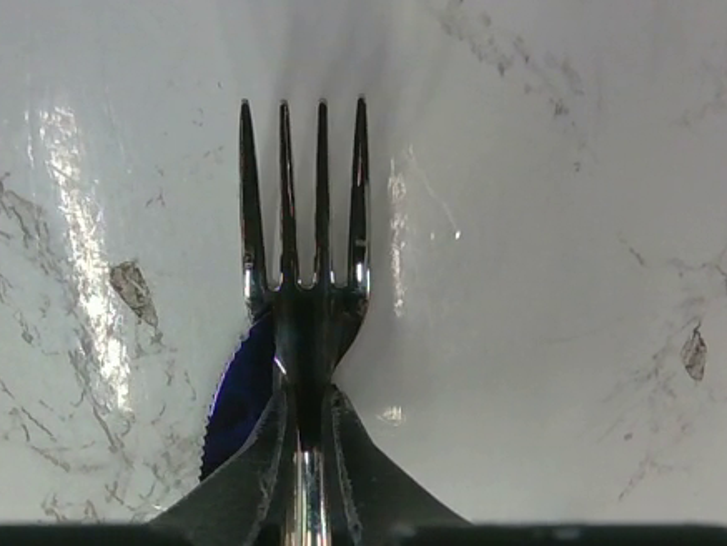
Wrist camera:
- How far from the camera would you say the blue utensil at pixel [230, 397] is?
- 0.146 m, roughly.
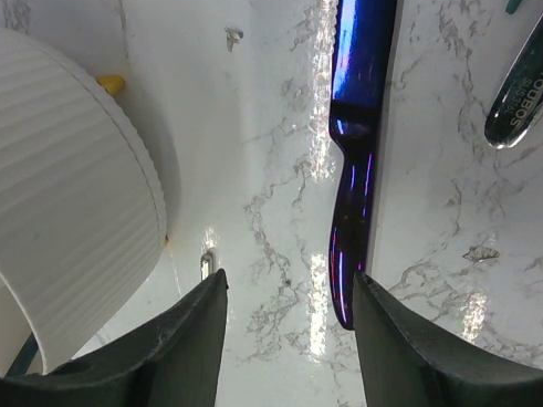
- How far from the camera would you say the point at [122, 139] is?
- 0.185 m, roughly.
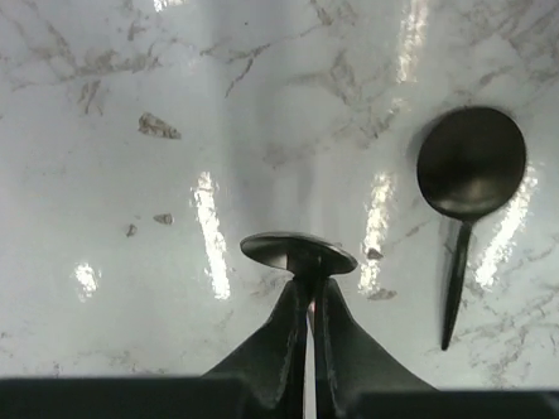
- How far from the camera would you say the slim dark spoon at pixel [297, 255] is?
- 0.135 m, roughly.
